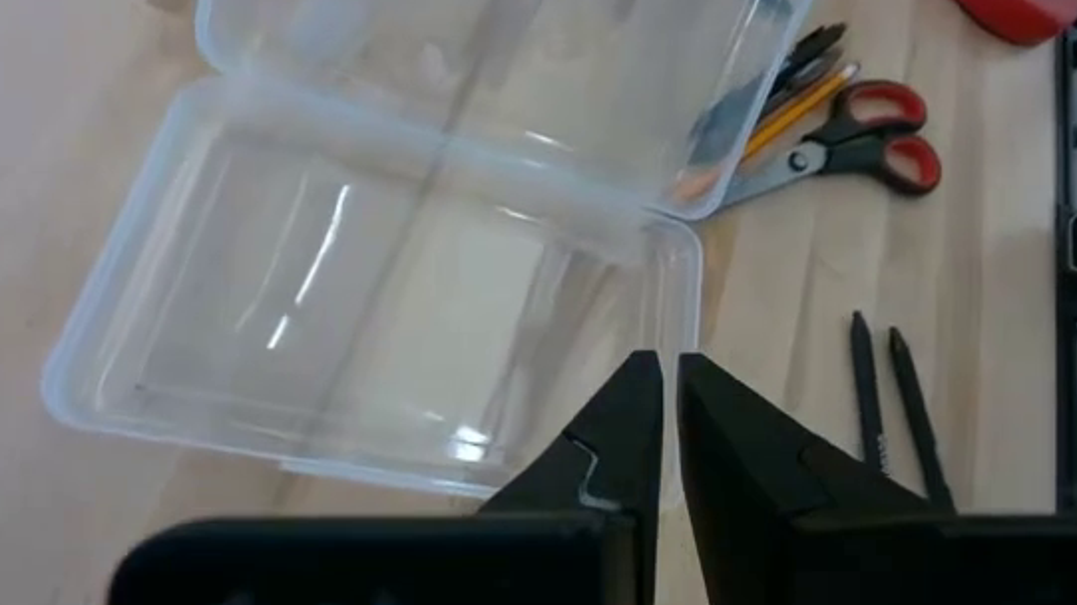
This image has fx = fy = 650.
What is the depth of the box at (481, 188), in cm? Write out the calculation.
Real span ≈ 22.1 cm
Endpoints: (188, 88), (700, 264)
Span in the image = √((700 - 188)² + (264 - 88)²) = 541 px
Depth = focal length · real span / span in the image = 650 · 22.1 / 541 = 26.6 cm
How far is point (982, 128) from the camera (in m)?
0.428
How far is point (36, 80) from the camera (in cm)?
21.9
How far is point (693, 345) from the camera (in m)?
0.294
